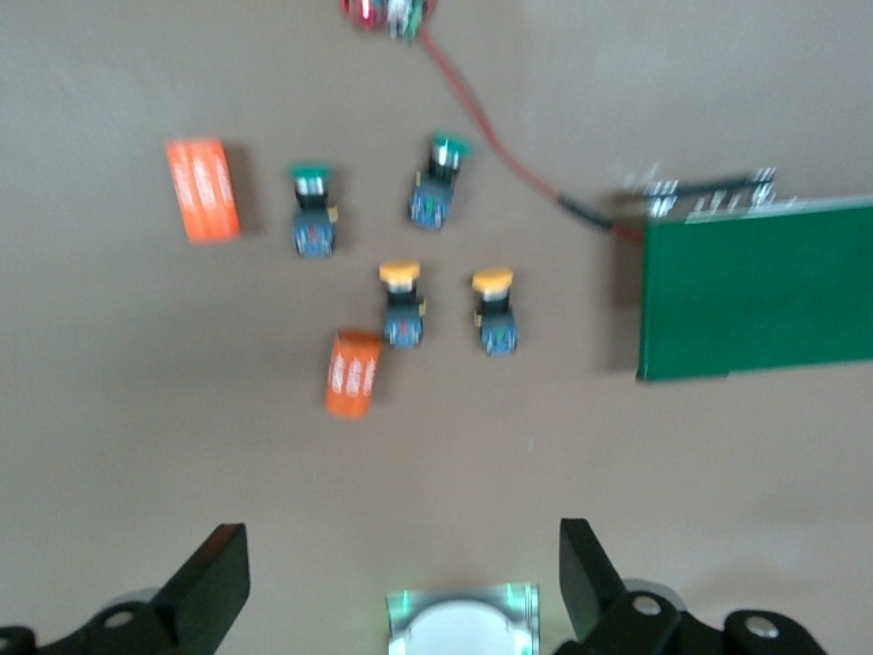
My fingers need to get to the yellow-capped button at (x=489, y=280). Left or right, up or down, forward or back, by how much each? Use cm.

right by 5.5 centimeters, up by 8.2 centimeters and forward by 34.6 centimeters

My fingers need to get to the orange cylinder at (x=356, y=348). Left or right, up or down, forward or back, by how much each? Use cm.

left by 7.1 centimeters, up by 1.7 centimeters and forward by 34.7 centimeters

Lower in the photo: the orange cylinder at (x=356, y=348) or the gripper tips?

the gripper tips

